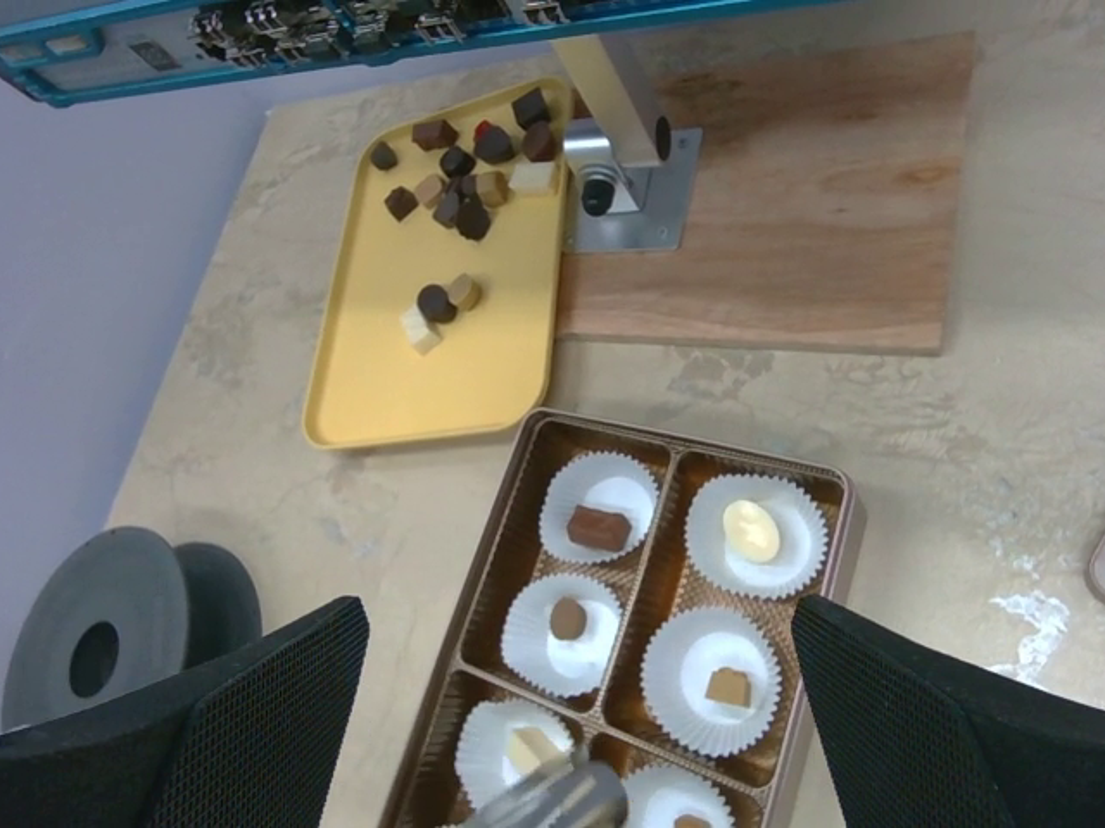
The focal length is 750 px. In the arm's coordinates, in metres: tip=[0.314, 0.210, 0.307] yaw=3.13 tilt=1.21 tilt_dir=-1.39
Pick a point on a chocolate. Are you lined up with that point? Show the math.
Chocolate: pixel (596, 526)
Spot straight below the gripper: (834, 705)
Error right in the picture ≈ -0.122 m
Error up in the picture ≈ 0.107 m
Picture right, in the arm's axes = (cos(yaw), sin(yaw)) = (cos(3.13), sin(3.13)) = (-1.000, 0.012)
Picture up, in the arm's axes = (-sin(yaw), cos(yaw)) = (-0.012, -1.000)
Move = error right × picture right + error up × picture up = -0.122 × (-1.000, 0.012) + 0.107 × (-0.012, -1.000) = (0.121, -0.108) m
New position = tip + move = (0.314, 0.210) + (0.121, -0.108) = (0.435, 0.102) m
Length of the move = √(0.121² + (-0.108)²) = 0.162 m
Lined up (within 0.02 m)? 0.162 ≥ 0.02, so no
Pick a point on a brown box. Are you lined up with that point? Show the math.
Brown box: pixel (656, 585)
Spot straight below the gripper: (834, 705)
Error right in the picture ≈ -0.083 m
Error up in the picture ≈ 0.065 m
Picture right, in the arm's axes = (cos(yaw), sin(yaw)) = (cos(3.13), sin(3.13)) = (-1.000, 0.012)
Picture up, in the arm's axes = (-sin(yaw), cos(yaw)) = (-0.012, -1.000)
Move = error right × picture right + error up × picture up = -0.083 × (-1.000, 0.012) + 0.065 × (-0.012, -1.000) = (0.082, -0.066) m
New position = tip + move = (0.314, 0.210) + (0.082, -0.066) = (0.396, 0.144) m
Length of the move = √(0.082² + (-0.066)²) = 0.105 m
Lined up (within 0.02 m)? 0.105 ≥ 0.02, so no
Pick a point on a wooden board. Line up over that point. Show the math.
Wooden board: pixel (808, 263)
Spot straight below the gripper: (834, 705)
Error right in the picture ≈ 0.024 m (measured in the arm's xy plane; from this camera angle, the point appears left of the landing spot)
Error up in the picture ≈ 0.257 m
Picture right, in the arm's axes = (cos(yaw), sin(yaw)) = (cos(3.13), sin(3.13)) = (-1.000, 0.012)
Picture up, in the arm's axes = (-sin(yaw), cos(yaw)) = (-0.012, -1.000)
Move = error right × picture right + error up × picture up = 0.024 × (-1.000, 0.012) + 0.257 × (-0.012, -1.000) = (-0.027, -0.257) m
New position = tip + move = (0.314, 0.210) + (-0.027, -0.257) = (0.287, -0.047) m
Length of the move = √((-0.027)² + (-0.257)²) = 0.258 m
Already lined up (within 0.02 m)? 0.258 ≥ 0.02, so no
